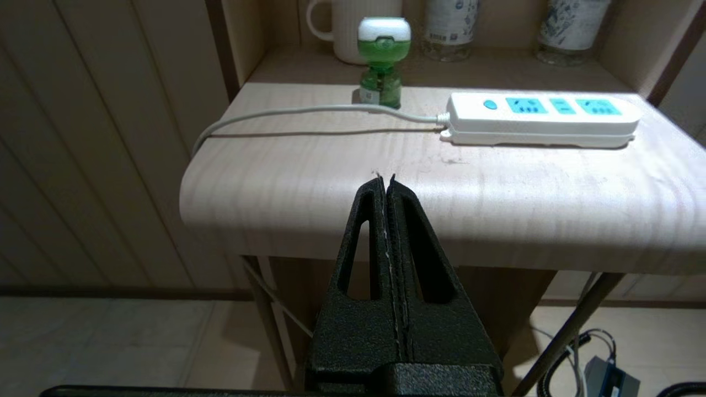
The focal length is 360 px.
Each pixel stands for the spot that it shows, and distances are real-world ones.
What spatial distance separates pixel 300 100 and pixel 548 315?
769 mm

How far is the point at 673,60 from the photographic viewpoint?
35.0 centimetres

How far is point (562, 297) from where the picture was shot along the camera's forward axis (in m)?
0.818

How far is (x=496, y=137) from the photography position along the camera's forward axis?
29.7cm

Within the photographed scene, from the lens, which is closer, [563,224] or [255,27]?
[563,224]

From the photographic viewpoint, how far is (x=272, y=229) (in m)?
0.277

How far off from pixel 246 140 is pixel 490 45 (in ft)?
1.194

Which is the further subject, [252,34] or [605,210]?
[252,34]

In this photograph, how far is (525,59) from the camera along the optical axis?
449 millimetres

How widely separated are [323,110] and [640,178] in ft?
0.886

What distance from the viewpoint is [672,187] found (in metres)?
0.261

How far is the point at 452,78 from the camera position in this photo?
1.323ft

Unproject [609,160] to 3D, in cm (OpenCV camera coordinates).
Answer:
(20.8, -3.5, 28.5)

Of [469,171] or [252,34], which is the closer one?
[469,171]

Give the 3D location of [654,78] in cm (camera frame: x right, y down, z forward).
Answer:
(31.3, -12.9, 36.2)

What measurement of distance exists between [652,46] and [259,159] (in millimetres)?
420

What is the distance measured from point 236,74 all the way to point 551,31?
0.370 meters

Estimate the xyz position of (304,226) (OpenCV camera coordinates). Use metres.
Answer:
(-0.039, 0.019, 0.273)

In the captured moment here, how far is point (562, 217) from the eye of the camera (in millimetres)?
252

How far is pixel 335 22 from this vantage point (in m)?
0.422

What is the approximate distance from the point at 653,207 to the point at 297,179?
10.35 inches
